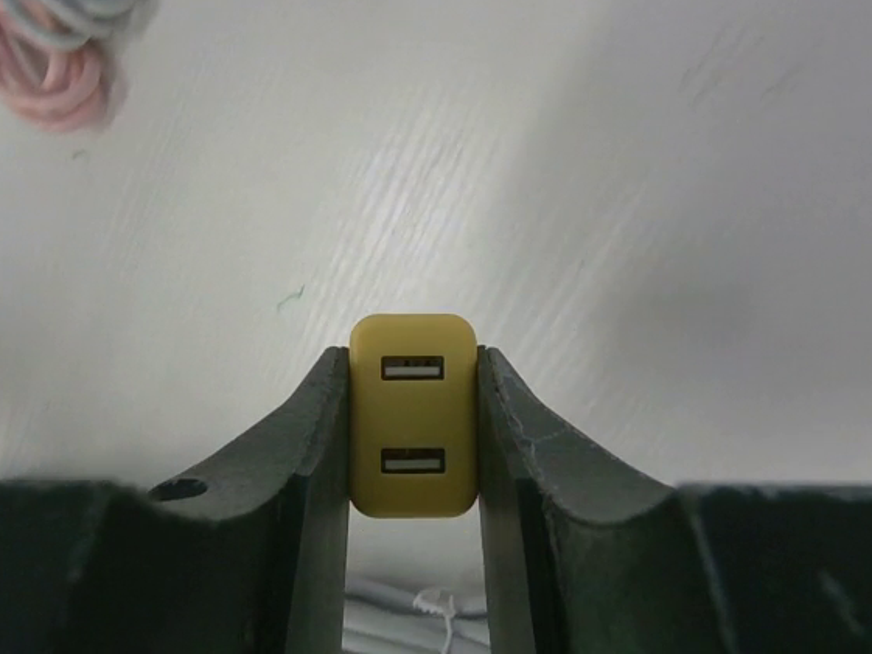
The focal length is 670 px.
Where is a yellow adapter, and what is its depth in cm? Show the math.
Pixel: (414, 412)
Edges: (413, 314), (413, 516)
Apparent span = 516 - 314 = 202 px
True span: about 4.0 cm
Distance from the camera = focal length * true span / apparent span = 670 * 4.0 / 202 = 13.3 cm
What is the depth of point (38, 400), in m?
0.361
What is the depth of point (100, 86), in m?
0.312
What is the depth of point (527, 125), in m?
0.241
